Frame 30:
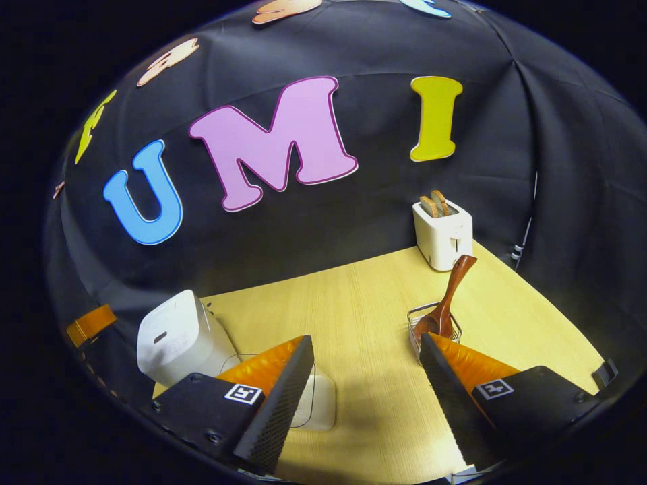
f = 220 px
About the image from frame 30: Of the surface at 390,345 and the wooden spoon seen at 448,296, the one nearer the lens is the wooden spoon seen at 448,296.
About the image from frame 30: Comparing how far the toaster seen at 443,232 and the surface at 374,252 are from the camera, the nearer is the toaster seen at 443,232.
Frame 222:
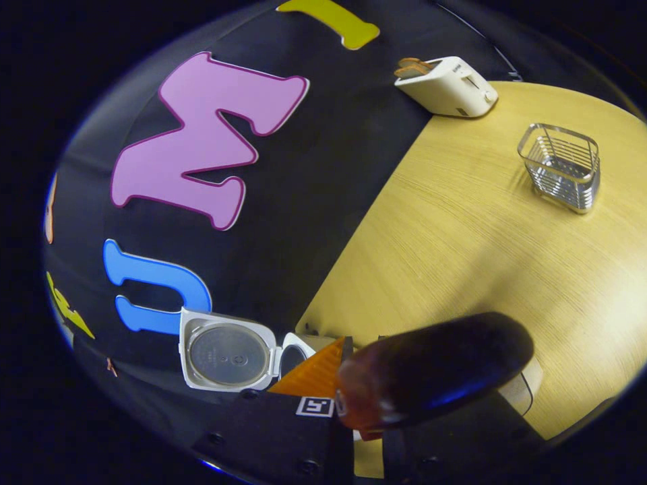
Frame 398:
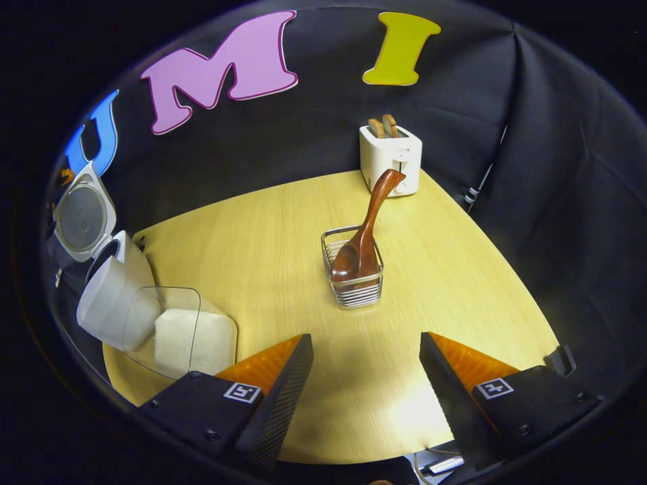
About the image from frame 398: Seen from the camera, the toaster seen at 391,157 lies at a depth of 42.4 cm.
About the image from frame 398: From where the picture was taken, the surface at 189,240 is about 53.5 cm away.
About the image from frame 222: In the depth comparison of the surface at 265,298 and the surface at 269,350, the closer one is the surface at 269,350.
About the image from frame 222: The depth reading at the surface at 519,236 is 22.4 cm.
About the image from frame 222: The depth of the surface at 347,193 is 51.5 cm.
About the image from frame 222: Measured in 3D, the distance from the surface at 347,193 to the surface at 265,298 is 39.0 cm.
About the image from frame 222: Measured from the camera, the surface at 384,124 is 43.9 cm away.
